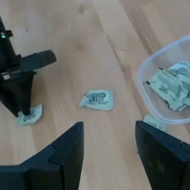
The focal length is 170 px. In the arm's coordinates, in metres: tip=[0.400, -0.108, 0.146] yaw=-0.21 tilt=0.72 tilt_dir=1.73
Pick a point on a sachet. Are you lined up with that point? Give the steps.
Sachet: pixel (29, 116)
Going straight down, the gripper lands at: (131, 141)
Offset right in the picture ≈ -0.182 m
Offset up in the picture ≈ 0.049 m
Picture right, in the arm's axes = (cos(yaw), sin(yaw)) = (cos(-0.21), sin(-0.21)) = (0.978, -0.208)
Picture up, in the arm's axes = (-sin(yaw), cos(yaw)) = (0.208, 0.978)
Move = offset right · picture right + offset up · picture up = -0.182 · (0.978, -0.208) + 0.049 · (0.208, 0.978) = (-0.168, 0.086) m
Goal = tip + move = (0.400, -0.108) + (-0.168, 0.086) = (0.232, -0.022) m
Distance to move = √((-0.168)² + 0.086²) = 0.189 m
Lined up (within 0.02 m)? 0.189 ≥ 0.02, so no
